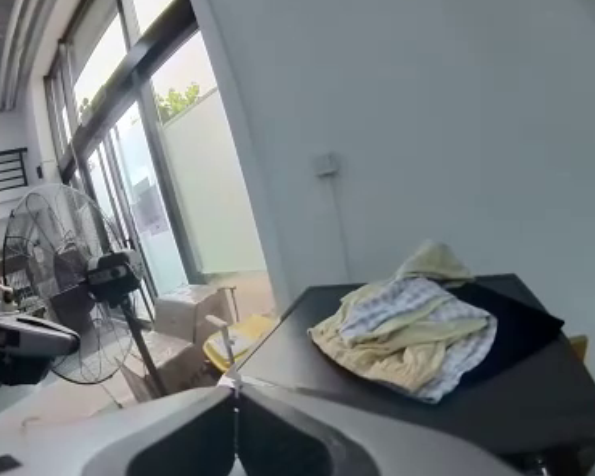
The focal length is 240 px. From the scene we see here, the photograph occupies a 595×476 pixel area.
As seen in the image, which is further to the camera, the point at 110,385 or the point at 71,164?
the point at 71,164

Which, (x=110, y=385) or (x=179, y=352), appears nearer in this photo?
(x=179, y=352)

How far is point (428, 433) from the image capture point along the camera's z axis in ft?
0.75

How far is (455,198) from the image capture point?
788 mm

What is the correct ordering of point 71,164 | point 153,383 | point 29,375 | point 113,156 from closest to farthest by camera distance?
1. point 29,375
2. point 153,383
3. point 113,156
4. point 71,164

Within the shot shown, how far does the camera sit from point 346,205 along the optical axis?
3.123ft

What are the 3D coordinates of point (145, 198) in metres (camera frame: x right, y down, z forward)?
(-1.377, -0.405, 1.959)

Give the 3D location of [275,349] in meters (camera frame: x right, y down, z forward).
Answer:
(-0.038, 0.230, 0.470)

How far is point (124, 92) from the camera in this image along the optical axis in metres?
1.71

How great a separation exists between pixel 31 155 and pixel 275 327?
534.8 cm

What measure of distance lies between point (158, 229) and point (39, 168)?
313.1cm

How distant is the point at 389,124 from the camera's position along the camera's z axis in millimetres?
822

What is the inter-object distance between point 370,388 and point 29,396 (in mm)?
3295

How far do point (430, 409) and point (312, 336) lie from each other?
251 mm

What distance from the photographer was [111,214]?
89.77 inches

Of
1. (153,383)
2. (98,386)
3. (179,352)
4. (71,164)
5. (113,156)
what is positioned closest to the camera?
(153,383)

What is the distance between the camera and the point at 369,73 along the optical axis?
0.80 m

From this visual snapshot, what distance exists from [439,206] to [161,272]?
2.31 metres

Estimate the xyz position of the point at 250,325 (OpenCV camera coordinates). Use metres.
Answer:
(-0.240, 0.463, 1.209)

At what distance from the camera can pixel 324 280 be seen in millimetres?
1058

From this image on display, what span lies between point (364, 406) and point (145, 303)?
2785 mm

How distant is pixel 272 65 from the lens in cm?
91.9

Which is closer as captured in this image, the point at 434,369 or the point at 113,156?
the point at 434,369
